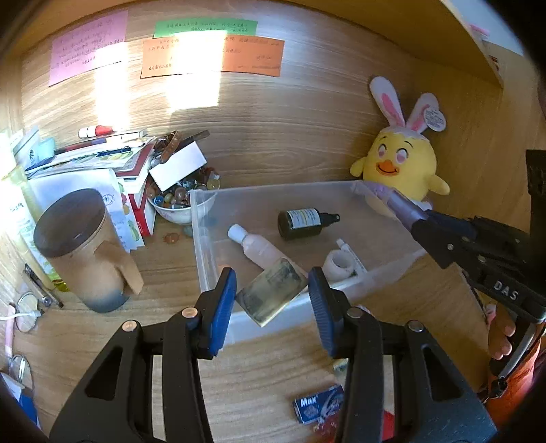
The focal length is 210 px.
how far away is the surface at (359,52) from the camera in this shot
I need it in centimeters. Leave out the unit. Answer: 26.0
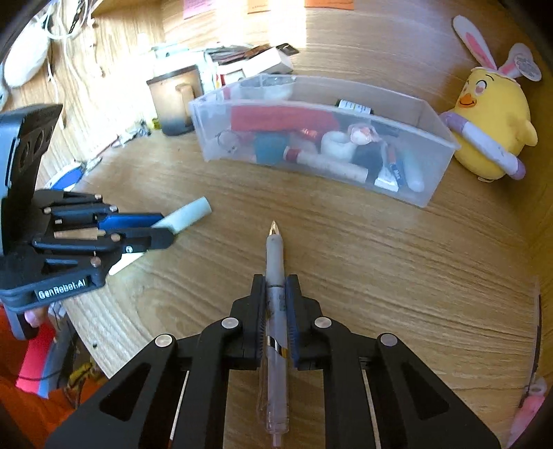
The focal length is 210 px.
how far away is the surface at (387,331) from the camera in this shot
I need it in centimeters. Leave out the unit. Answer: 10.5
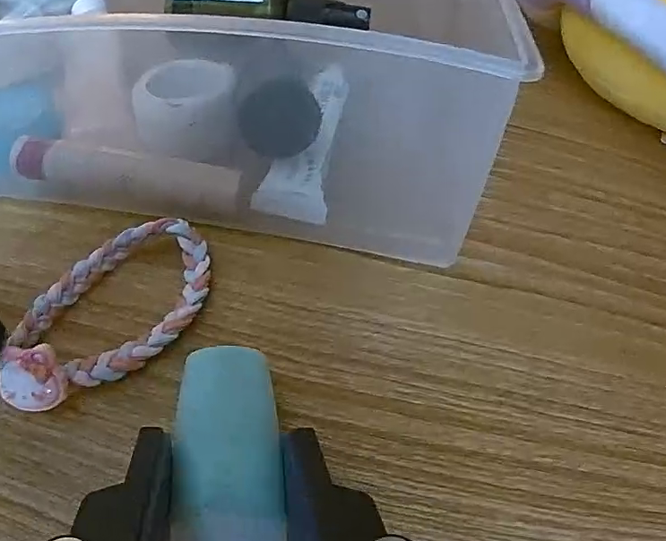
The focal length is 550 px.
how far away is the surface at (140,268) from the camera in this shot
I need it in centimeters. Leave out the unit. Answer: 16.4
